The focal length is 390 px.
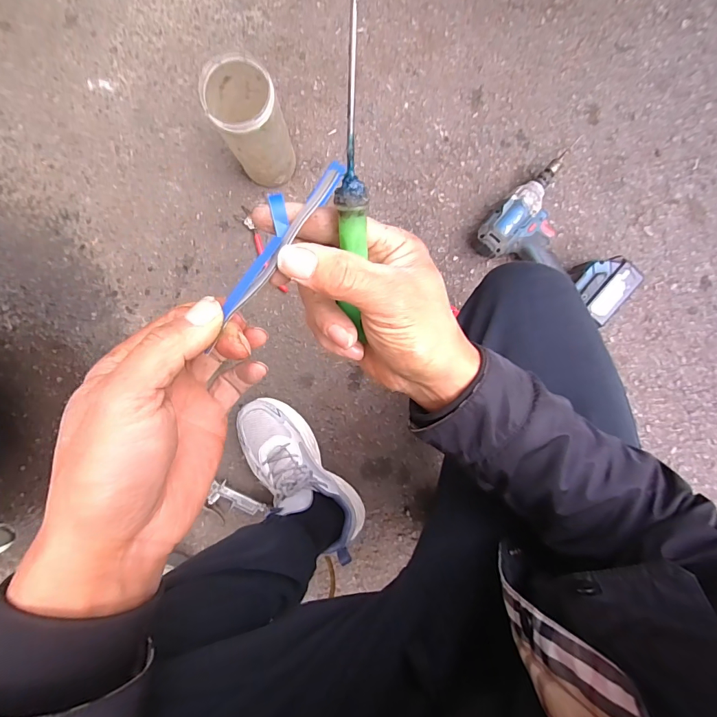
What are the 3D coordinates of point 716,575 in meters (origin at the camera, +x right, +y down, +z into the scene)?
(0.204, 0.124, 0.223)

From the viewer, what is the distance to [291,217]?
21.2 cm

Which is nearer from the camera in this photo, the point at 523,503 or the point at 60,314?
the point at 523,503

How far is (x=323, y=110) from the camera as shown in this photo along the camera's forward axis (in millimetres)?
632

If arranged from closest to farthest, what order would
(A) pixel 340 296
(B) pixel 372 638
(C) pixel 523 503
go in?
(A) pixel 340 296, (C) pixel 523 503, (B) pixel 372 638

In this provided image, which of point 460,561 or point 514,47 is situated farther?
point 514,47

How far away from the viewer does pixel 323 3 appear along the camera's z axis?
2.026ft

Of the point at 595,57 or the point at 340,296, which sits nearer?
the point at 340,296

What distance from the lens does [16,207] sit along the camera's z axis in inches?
24.99

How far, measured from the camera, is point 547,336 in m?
0.391

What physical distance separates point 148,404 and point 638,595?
0.278 metres

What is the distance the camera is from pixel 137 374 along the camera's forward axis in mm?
173

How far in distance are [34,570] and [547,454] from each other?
285 millimetres

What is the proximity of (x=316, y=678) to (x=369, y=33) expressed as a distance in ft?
2.742

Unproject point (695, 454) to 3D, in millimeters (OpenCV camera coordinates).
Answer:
(614, 175, 711)

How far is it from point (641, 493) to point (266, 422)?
0.486 metres

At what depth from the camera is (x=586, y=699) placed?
0.191 m

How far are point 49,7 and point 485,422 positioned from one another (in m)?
0.884

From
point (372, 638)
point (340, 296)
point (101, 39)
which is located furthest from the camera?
point (101, 39)

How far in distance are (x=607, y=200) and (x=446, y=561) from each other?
638 millimetres

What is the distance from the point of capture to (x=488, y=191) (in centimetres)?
65.0

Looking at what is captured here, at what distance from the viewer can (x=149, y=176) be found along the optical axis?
2.073 ft

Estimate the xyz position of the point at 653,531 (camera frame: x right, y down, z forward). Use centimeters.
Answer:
(19.8, 11.6, 26.2)
